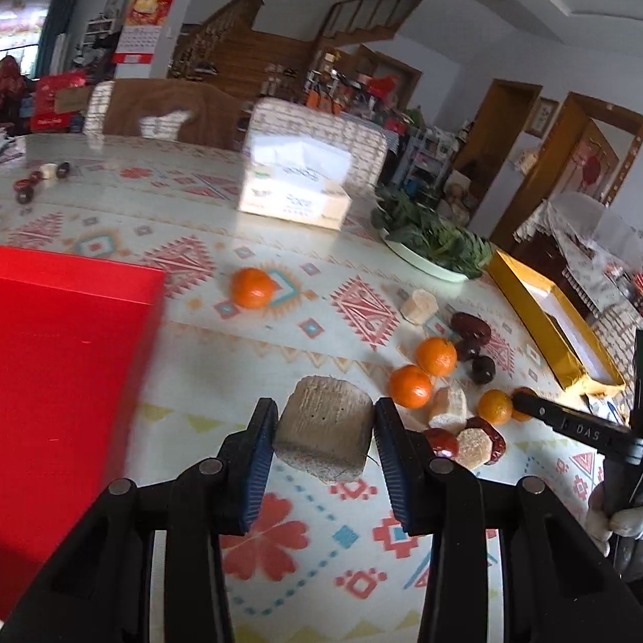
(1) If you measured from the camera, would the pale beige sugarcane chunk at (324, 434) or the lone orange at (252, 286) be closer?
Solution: The pale beige sugarcane chunk is closest.
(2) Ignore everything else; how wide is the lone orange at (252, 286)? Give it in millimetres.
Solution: Around 36 mm, I'd say.
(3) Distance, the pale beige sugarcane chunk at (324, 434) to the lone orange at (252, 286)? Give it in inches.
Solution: approx 6.3 in
